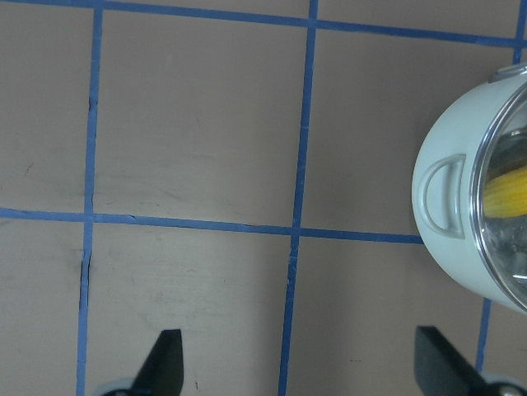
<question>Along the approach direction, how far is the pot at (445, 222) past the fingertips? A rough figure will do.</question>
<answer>0.18m along the approach axis.</answer>
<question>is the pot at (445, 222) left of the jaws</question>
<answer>No.</answer>
